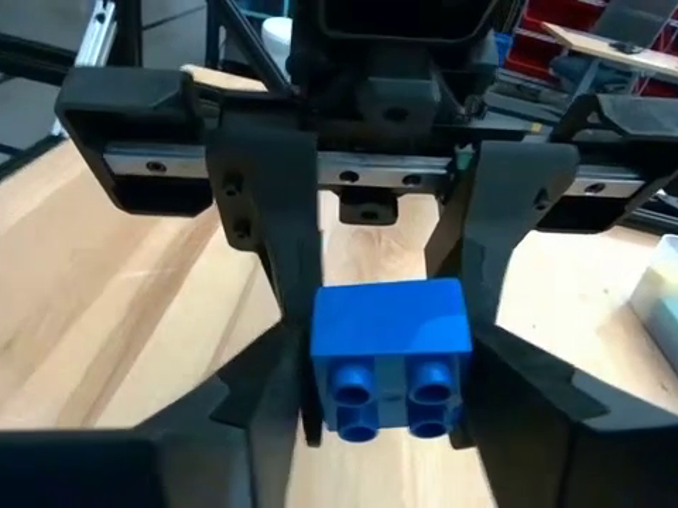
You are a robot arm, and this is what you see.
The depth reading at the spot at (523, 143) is 12.7 cm.
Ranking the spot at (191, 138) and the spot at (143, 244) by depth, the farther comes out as the spot at (143, 244).
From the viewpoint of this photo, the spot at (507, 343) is 8.9 cm away.
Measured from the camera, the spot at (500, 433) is 7.8 cm away.
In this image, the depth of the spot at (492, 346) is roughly 8.8 cm.
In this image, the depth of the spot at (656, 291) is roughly 39.1 cm.
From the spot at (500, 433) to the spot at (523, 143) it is 8.1 cm.
